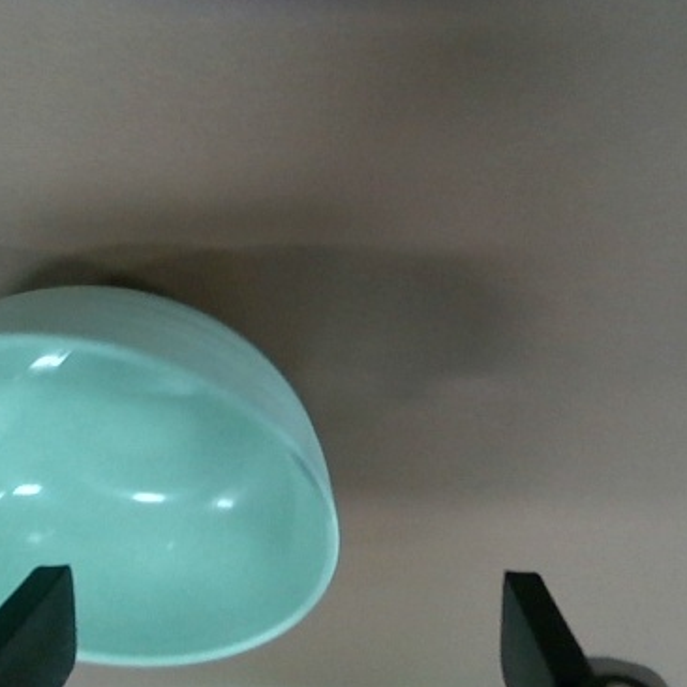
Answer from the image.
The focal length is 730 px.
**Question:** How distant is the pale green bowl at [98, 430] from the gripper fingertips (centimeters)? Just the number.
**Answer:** 10.3

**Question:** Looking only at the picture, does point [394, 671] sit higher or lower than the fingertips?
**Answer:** lower

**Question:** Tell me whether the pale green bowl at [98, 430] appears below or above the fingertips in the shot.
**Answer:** above

